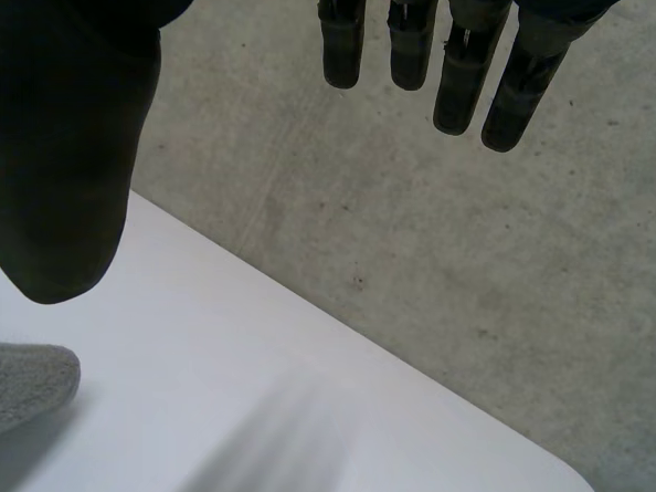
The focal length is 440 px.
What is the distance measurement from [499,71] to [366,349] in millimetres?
445

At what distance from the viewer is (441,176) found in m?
0.64

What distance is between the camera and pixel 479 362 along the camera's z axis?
0.66m

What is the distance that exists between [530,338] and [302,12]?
0.60m

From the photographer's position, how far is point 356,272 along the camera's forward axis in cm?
69.8

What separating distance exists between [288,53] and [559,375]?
63.0 centimetres

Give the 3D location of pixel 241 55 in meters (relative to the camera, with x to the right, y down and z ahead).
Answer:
(-0.140, -0.306, 0.694)

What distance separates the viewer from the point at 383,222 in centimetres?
67.2

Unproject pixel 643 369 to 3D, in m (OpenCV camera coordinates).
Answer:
(0.435, 0.171, 0.599)

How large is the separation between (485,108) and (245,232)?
1.381 feet

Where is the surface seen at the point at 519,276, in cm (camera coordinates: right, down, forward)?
(27.6, 4.4, 62.8)

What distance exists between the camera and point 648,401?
60.4cm

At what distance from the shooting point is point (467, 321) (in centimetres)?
66.0

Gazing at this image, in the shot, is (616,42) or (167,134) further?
(167,134)

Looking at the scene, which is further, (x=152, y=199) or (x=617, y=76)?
(x=152, y=199)

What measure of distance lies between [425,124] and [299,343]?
1.186ft

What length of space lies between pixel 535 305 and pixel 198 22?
68.9 cm

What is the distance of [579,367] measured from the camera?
62.3 cm

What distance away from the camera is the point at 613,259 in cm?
58.9

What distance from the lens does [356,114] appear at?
658mm
